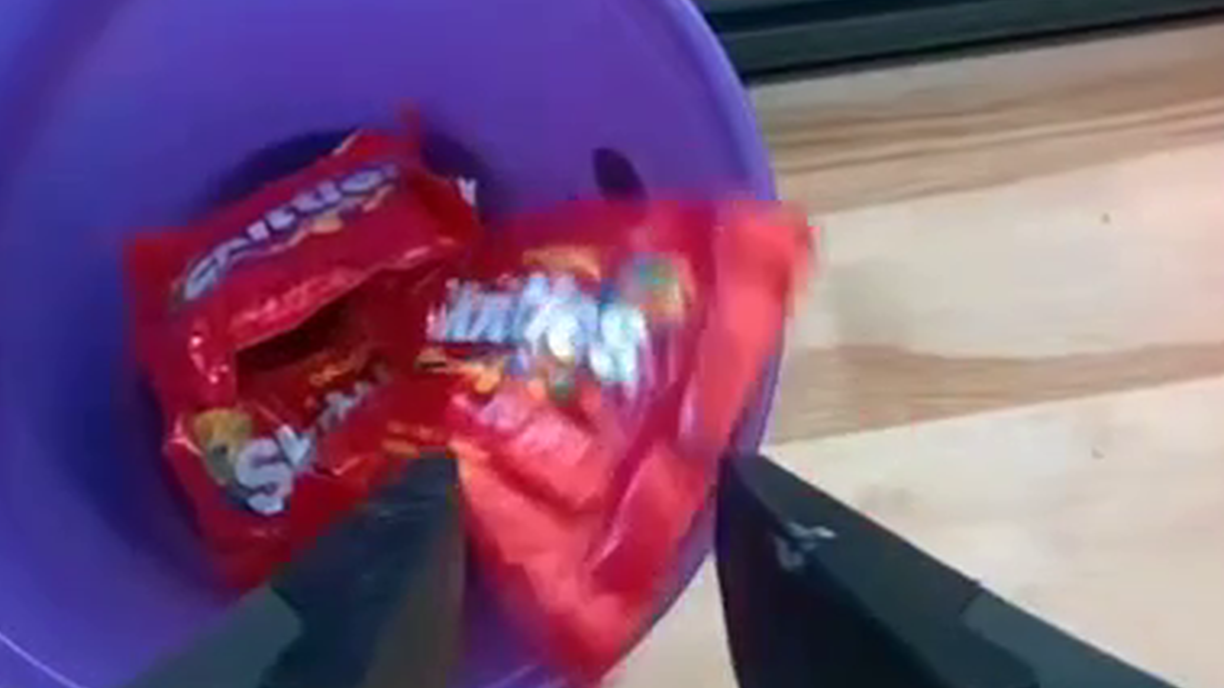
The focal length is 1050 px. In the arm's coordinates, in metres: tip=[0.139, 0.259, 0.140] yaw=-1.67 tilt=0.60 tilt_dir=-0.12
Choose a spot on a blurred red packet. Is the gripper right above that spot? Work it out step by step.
Blurred red packet: pixel (602, 427)
Going straight down, the gripper lands at: (575, 527)
Gap right in the image ≈ 0.004 m
Gap up in the image ≈ 0.014 m
Image right, in the arm's axes = (cos(yaw), sin(yaw)) = (cos(-1.67), sin(-1.67)) = (-0.099, -0.995)
Image up, in the arm's axes = (-sin(yaw), cos(yaw)) = (0.995, -0.099)
Move = gap right * image right + gap up * image up = 0.004 * (-0.099, -0.995) + 0.014 * (0.995, -0.099) = (0.014, -0.005) m
Goal = tip + move = (0.139, 0.259) + (0.014, -0.005) = (0.153, 0.254) m
Length of the move = sqrt(0.014^2 + (-0.005)^2) = 0.015 m
Lined up (within 0.02 m)? 0.015 < 0.02, so yes
